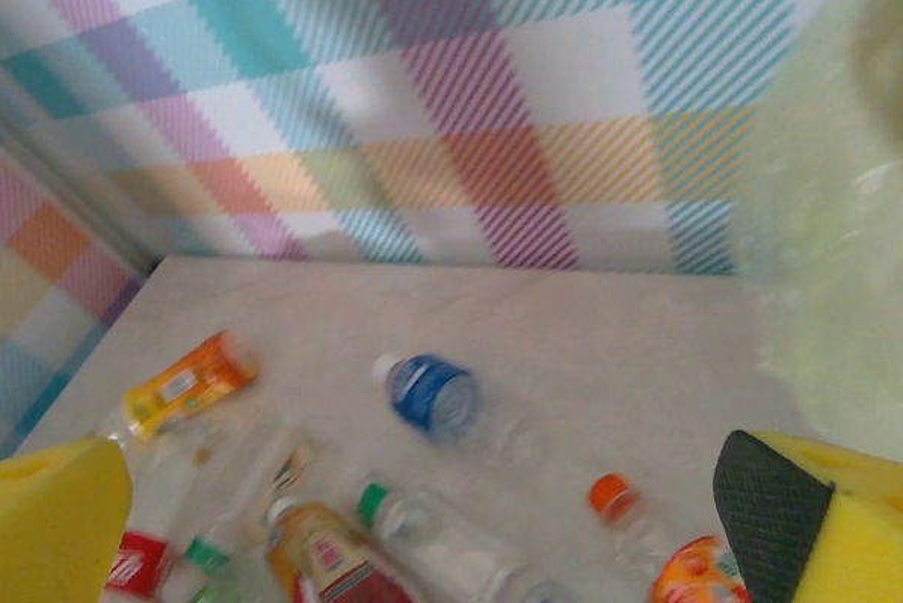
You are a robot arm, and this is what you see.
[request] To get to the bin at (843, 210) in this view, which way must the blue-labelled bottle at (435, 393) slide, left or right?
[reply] right
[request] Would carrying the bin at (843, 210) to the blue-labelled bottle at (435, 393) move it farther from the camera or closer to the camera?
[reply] farther
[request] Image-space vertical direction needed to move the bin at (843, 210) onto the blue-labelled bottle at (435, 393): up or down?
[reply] down
